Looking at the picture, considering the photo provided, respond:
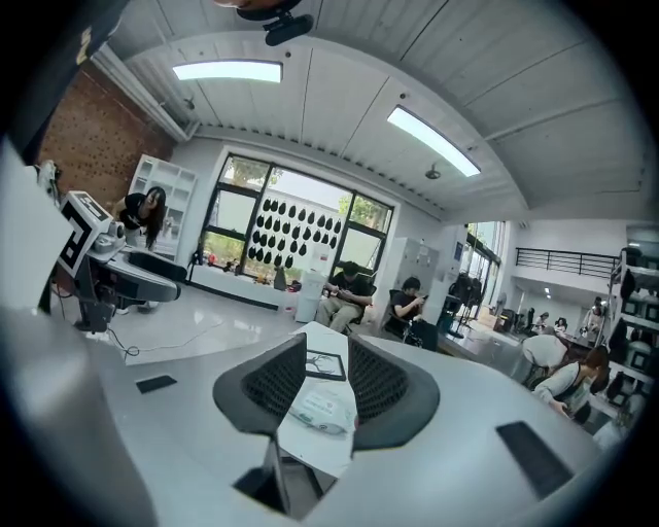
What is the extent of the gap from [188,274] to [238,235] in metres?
1.14

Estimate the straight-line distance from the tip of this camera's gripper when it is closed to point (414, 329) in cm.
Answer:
225.4

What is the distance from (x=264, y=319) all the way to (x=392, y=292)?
6.574 feet

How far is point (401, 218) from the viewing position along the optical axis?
9.754 ft

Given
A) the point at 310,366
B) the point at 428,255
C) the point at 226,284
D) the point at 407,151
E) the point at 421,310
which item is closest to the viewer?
the point at 310,366

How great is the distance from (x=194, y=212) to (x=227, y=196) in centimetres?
68.2

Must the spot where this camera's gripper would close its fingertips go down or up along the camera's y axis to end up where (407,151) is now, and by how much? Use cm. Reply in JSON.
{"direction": "up", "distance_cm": 157.7}

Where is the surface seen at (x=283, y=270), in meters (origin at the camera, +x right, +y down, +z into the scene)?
(-0.818, 0.194, 2.655)

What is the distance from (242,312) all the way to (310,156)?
2.75 m

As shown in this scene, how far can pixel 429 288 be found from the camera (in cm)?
273.0

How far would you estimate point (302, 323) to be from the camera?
2.40m

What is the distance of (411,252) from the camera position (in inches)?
101.69

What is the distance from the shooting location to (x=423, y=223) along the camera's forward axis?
311.4 centimetres

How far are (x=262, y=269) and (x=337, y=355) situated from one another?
249.2cm

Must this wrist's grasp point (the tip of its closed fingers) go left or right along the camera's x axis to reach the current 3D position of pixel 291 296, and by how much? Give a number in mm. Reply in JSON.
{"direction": "left", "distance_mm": 604}

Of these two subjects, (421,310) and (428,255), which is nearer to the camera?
(421,310)

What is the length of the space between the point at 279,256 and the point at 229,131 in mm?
2490

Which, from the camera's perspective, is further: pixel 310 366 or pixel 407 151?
pixel 407 151

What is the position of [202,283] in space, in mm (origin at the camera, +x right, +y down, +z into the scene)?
(-2222, 425, 2234)

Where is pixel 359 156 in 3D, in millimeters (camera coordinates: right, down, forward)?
(494, -1705, 2290)

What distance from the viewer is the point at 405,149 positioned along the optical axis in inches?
69.96

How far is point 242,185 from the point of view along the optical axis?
2536mm

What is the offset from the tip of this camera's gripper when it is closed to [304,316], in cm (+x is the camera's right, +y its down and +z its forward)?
(-41.3, 87.6, 229.7)

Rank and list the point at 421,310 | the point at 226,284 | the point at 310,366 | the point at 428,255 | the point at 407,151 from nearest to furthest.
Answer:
the point at 310,366 < the point at 407,151 < the point at 421,310 < the point at 226,284 < the point at 428,255

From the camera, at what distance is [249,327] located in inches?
71.86

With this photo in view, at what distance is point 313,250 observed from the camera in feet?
7.96
